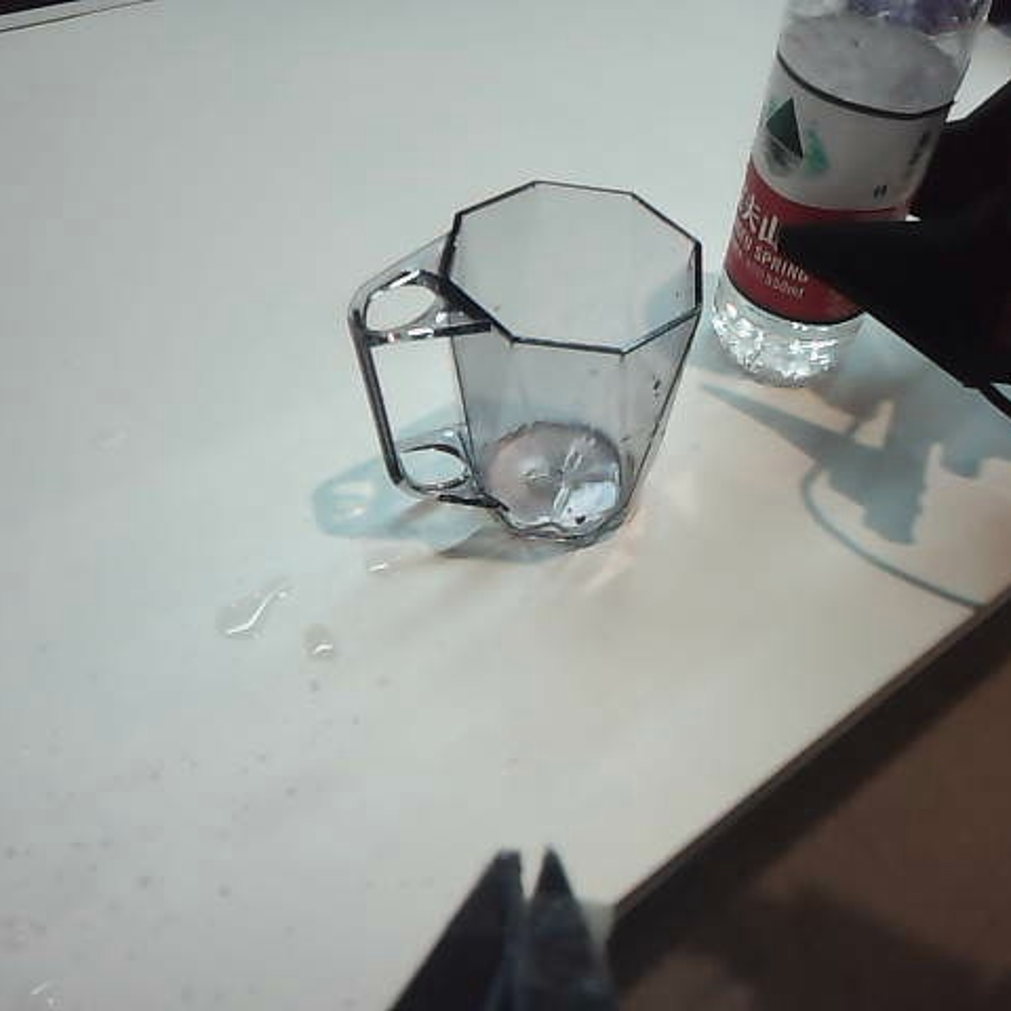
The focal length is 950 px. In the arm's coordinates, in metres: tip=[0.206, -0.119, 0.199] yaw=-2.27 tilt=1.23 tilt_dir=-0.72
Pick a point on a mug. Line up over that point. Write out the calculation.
Mug: pixel (550, 348)
Going straight down, the gripper lands: below the picture
Gap right in the picture: about -0.007 m
Gap up in the picture: about 0.172 m
Picture right, in the arm's axes = (cos(yaw), sin(yaw)) = (cos(-2.27), sin(-2.27)) = (-0.644, -0.765)
Picture up, in the arm's axes = (-sin(yaw), cos(yaw)) = (0.765, -0.644)
Move = gap right * picture right + gap up * picture up = -0.007 * (-0.644, -0.765) + 0.172 * (0.765, -0.644) = (0.136, -0.105) m
Target = tip + move = (0.206, -0.119) + (0.136, -0.105) = (0.342, -0.224) m
Length of the move = sqrt(0.136^2 + (-0.105)^2) = 0.172 m
Already lined up (within 0.02 m)? 0.172 >= 0.02, so no
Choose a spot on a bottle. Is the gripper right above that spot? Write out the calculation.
Bottle: pixel (833, 169)
Going straight down, the gripper lands: below the picture
Gap right in the picture: about 0.082 m
Gap up in the picture: about 0.269 m
Picture right, in the arm's axes = (cos(yaw), sin(yaw)) = (cos(-2.27), sin(-2.27)) = (-0.644, -0.765)
Picture up, in the arm's axes = (-sin(yaw), cos(yaw)) = (0.765, -0.644)
Move = gap right * picture right + gap up * picture up = 0.082 * (-0.644, -0.765) + 0.269 * (0.765, -0.644) = (0.153, -0.236) m
Target = tip + move = (0.206, -0.119) + (0.153, -0.236) = (0.359, -0.355) m
Length of the move = sqrt(0.153^2 + (-0.236)^2) = 0.281 m
Lined up (within 0.02 m)? 0.281 >= 0.02, so no
